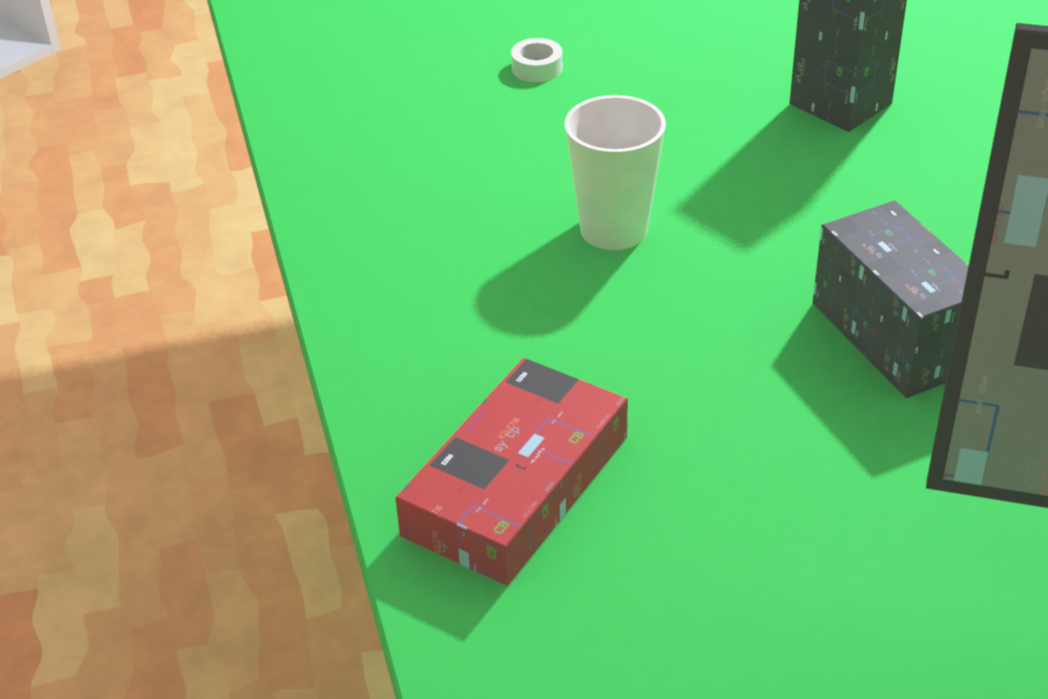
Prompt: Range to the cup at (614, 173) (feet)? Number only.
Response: 4.2

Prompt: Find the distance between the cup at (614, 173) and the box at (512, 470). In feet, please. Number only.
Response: 1.0

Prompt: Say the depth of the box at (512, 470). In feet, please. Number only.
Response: 3.6

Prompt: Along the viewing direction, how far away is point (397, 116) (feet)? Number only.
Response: 4.9

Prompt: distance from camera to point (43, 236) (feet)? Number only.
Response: 8.0

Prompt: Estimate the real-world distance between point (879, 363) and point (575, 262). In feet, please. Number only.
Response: 0.9

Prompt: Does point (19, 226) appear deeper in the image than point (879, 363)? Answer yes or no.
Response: Yes.

